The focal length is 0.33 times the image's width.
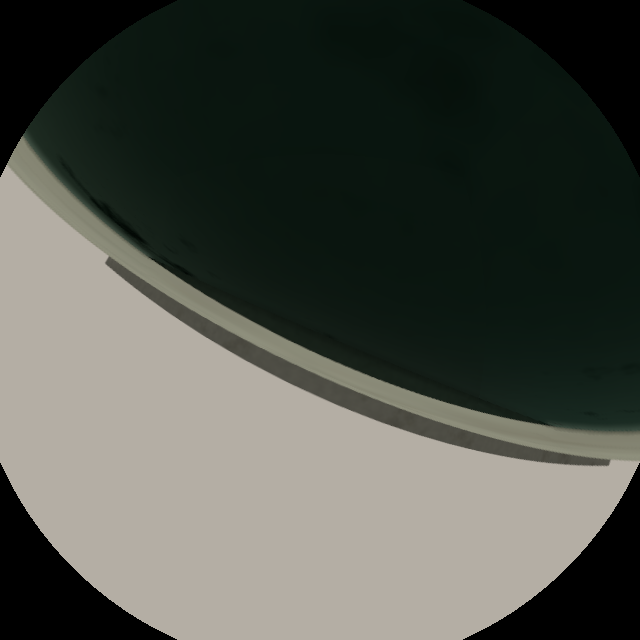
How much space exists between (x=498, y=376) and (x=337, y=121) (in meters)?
0.395

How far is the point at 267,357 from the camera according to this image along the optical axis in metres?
0.538

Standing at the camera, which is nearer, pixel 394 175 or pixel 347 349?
pixel 394 175

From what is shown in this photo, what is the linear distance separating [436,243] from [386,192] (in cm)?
4.7

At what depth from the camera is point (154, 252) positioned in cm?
54.7

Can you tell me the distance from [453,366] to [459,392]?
247 millimetres

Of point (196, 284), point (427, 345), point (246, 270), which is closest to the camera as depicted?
point (427, 345)

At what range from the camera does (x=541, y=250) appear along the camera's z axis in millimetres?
67

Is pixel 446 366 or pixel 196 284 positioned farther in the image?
pixel 196 284

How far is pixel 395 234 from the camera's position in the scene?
0.127 m

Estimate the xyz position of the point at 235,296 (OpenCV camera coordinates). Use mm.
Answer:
(-254, -71, 596)

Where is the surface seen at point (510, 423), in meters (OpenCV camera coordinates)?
(0.018, 0.010, 0.013)

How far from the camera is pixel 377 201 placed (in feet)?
0.355

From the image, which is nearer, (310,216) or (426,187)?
(426,187)

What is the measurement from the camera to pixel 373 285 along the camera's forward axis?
0.205 m

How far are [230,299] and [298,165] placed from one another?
55.5cm

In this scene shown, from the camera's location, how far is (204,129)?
3.36 inches

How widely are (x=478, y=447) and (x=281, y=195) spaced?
2.415ft

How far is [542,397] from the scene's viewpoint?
22.9 centimetres

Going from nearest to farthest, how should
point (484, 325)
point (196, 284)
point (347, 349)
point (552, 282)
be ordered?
point (552, 282), point (484, 325), point (347, 349), point (196, 284)

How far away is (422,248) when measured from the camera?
12.6 centimetres

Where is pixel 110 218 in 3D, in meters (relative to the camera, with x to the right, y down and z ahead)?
(-0.679, -0.329, 0.381)

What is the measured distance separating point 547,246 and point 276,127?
0.163m
